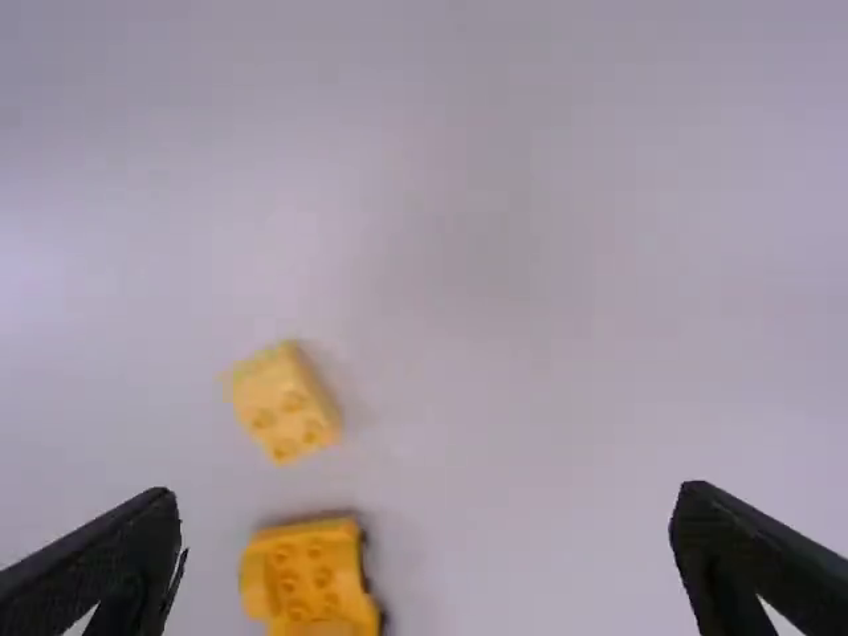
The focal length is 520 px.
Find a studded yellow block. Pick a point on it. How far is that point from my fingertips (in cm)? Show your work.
Where the fingertips would meet: at (429, 514), depth ≈ 9.5 cm
Studded yellow block: at (285, 402), depth ≈ 22.6 cm
Forward = object depth - fingertip depth = 22.6 - 9.5 = 13.1 cm
Right of the fingertips ≈ -6.2 cm
Down from the fingertips ≈ -0.1 cm
Straight-line distance = √(forward² + right² + down²) = √(13.1² + (-6.2)² + (-0.1)²) = 14.5 cm
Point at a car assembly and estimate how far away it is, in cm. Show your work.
Pixel: (313, 578)
Edge pixels: (240, 575), (365, 575)
Span in pixels = 365 - 240 = 125 px
Physical span ≈ 5.7 cm
Depth = focal length × physical span / span in pixels = 520 × 5.7 / 125 = 23.7 cm
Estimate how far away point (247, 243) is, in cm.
23.0
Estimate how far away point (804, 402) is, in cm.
25.3
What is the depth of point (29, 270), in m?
0.23
